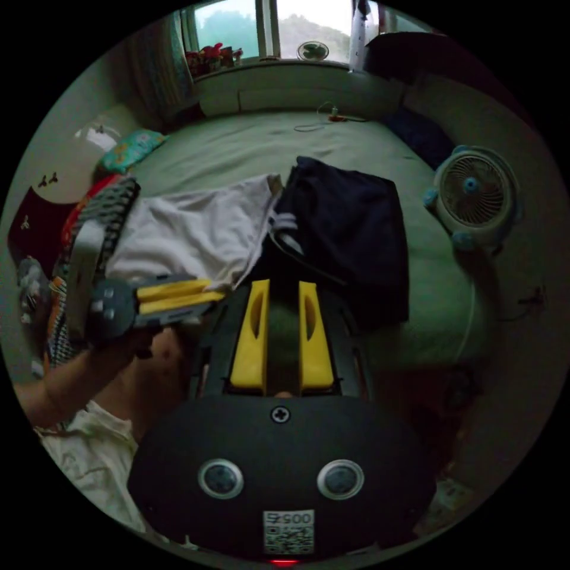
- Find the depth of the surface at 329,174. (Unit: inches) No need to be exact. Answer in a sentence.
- The estimated depth of the surface at 329,174 from the camera is 15 in.
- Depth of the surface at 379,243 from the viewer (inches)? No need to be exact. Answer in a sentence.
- The picture puts the surface at 379,243 at a depth of 13 in.
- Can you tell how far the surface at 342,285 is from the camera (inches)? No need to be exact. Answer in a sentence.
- Along the camera's viewing axis, the surface at 342,285 is 13 in out.
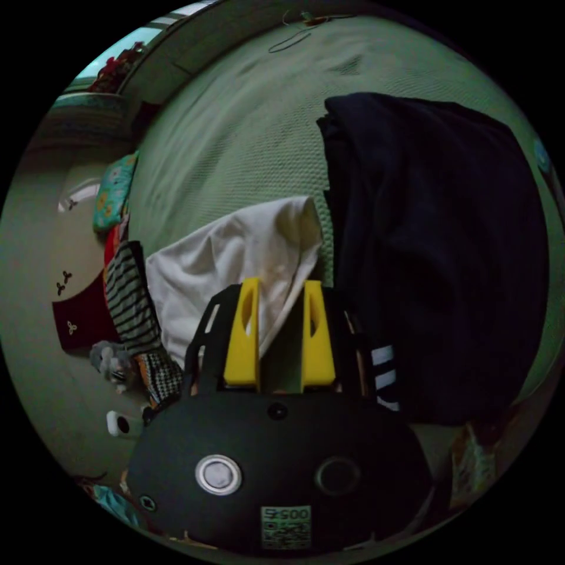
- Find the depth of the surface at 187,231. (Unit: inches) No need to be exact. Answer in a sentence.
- The estimated depth of the surface at 187,231 from the camera is 15 in.
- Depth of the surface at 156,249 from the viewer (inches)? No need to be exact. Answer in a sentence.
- The picture puts the surface at 156,249 at a depth of 19 in.
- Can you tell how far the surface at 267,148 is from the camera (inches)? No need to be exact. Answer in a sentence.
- Along the camera's viewing axis, the surface at 267,148 is 9 in out.
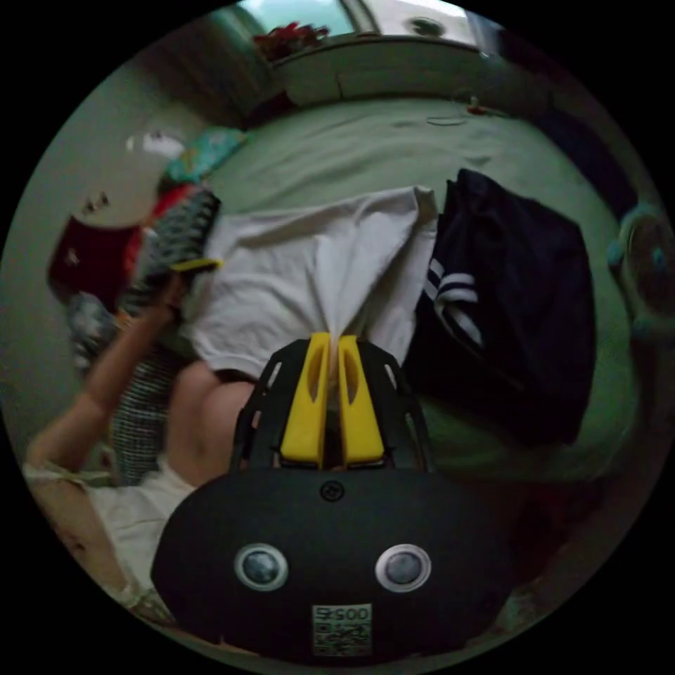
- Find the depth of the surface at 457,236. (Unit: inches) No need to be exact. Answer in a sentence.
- The estimated depth of the surface at 457,236 from the camera is 10 in.
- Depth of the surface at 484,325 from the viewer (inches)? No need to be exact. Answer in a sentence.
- The picture puts the surface at 484,325 at a depth of 9 in.
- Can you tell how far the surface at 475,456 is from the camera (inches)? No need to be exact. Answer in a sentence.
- Along the camera's viewing axis, the surface at 475,456 is 10 in out.
